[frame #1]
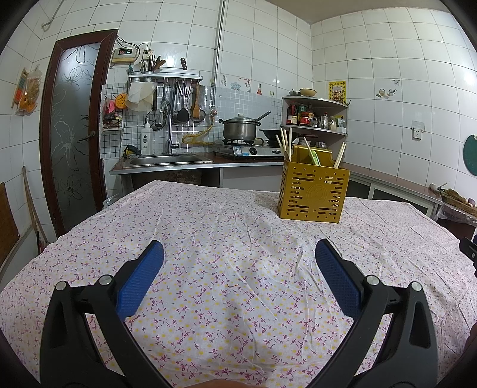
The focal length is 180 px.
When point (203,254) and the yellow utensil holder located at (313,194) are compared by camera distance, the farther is the yellow utensil holder located at (313,194).
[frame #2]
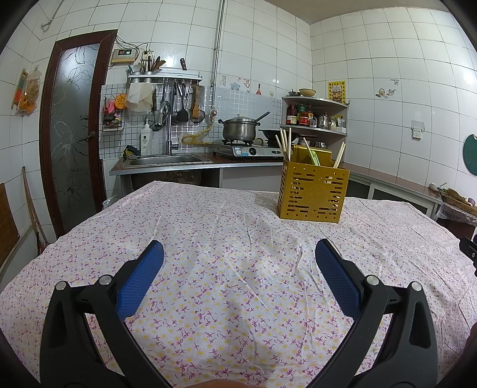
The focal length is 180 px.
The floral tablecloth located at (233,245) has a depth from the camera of 29.5 cm.
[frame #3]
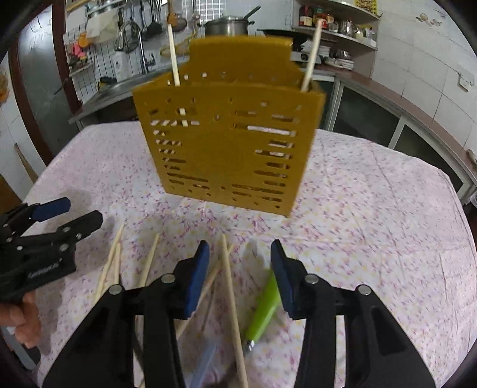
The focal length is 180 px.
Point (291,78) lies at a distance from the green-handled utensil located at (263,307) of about 21.0 cm.
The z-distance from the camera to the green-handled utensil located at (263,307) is 12.6 cm.
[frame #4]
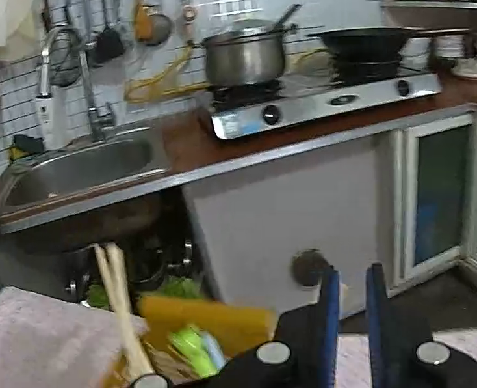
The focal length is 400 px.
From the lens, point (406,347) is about 7.7 cm away.
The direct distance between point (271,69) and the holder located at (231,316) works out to 91.4 cm.
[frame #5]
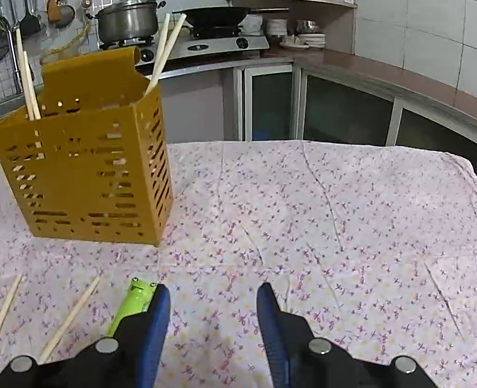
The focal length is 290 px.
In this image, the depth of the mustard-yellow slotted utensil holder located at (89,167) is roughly 21.5 cm.
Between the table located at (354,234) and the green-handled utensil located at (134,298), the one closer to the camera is the green-handled utensil.
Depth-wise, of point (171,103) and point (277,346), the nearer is point (277,346).
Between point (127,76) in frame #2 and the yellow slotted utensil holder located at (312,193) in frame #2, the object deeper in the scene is point (127,76) in frame #2.
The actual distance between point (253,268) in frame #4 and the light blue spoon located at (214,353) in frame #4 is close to 88.7 cm.
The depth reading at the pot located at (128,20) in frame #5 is 90.8 cm.
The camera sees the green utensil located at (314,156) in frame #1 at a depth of 41.8 cm.
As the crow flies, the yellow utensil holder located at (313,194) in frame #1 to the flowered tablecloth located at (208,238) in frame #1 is 24.4 cm.
